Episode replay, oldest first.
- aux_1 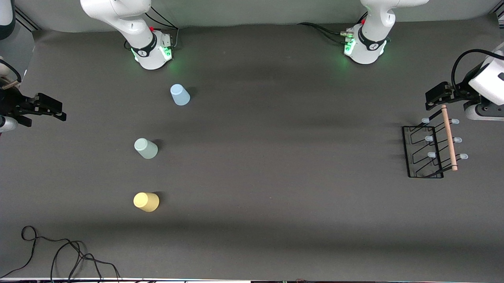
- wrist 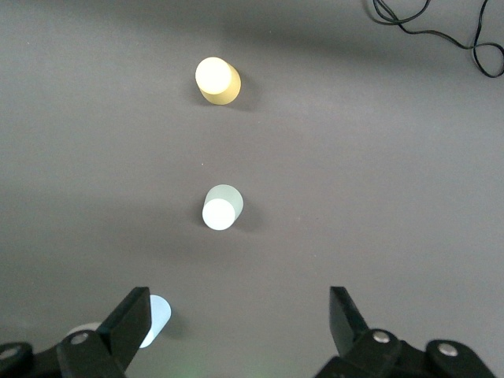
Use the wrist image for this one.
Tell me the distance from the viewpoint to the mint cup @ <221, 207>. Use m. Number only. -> 0.51
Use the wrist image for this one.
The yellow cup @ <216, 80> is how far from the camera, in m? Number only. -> 0.48
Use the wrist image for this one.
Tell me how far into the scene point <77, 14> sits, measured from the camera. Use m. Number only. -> 0.55
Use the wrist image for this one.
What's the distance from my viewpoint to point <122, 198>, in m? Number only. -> 0.61
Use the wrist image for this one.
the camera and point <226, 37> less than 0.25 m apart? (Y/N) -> N
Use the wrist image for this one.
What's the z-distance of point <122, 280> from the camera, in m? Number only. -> 0.64
